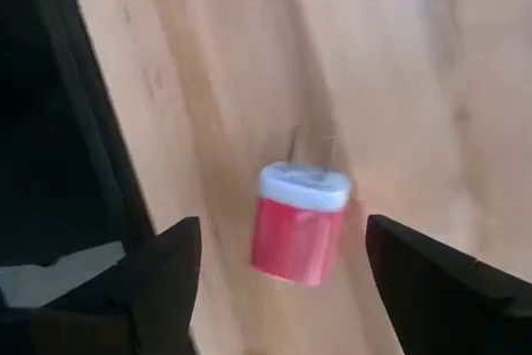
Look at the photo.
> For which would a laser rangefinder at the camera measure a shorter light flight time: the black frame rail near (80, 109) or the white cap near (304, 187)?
The white cap
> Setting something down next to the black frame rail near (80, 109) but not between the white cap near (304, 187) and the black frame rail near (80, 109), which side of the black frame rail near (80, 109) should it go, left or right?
Left
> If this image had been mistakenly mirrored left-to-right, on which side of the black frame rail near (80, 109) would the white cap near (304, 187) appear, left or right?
Left
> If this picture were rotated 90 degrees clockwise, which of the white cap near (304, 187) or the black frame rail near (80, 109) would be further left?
The white cap
